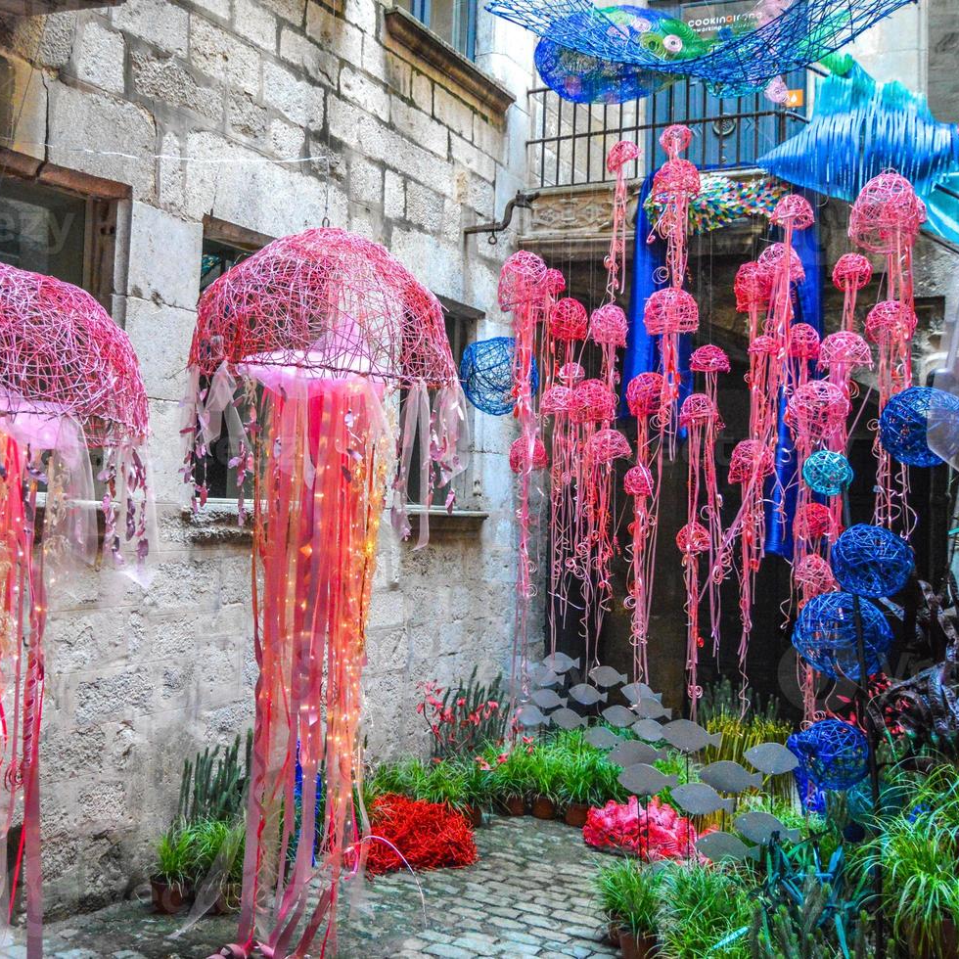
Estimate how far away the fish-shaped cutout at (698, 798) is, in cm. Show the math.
Edge pixels: (672, 798), (731, 798)
Physical size ≈ 20.5 cm
Size in the image = 731 - 672 = 59 px
Focal length ≈ 1060 px
Distance = focal length × physical size / size in the image = 1060 × 20.5 / 59 = 368.3 cm
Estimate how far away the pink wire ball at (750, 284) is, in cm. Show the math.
Edge pixels: (748, 261), (748, 313)
Physical size ≈ 26.3 cm
Size in the image = 313 - 261 = 52 px
Distance = focal length × physical size / size in the image = 1060 × 26.3 / 52 = 536.1 cm
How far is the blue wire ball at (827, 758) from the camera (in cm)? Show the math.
Edge pixels: (787, 747), (868, 747)
Physical size ≈ 28.3 cm
Size in the image = 868 - 787 = 81 px
Distance = focal length × physical size / size in the image = 1060 × 28.3 / 81 = 370.3 cm
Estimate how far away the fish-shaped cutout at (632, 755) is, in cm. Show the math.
Edge pixels: (609, 758), (658, 751)
Physical size ≈ 18.7 cm
Size in the image = √((658 - 609)² + (758 - 751)²) = 49 px
Distance = focal length × physical size / size in the image = 1060 × 18.7 / 49 = 404.5 cm
